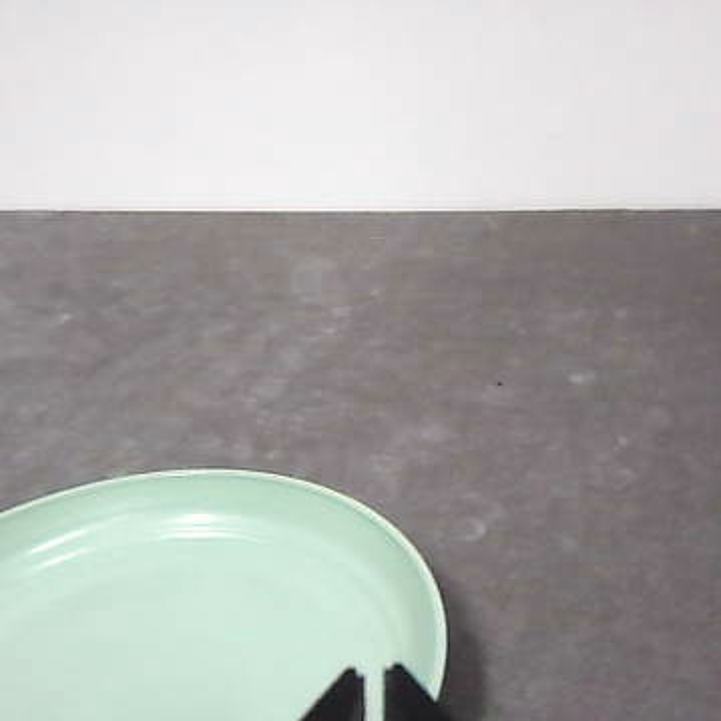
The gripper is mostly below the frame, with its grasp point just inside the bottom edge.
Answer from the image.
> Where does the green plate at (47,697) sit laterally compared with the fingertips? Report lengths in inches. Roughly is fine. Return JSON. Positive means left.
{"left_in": 4}
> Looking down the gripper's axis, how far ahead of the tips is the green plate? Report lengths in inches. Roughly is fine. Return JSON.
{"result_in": 6}
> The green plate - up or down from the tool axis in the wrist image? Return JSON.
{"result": "down"}
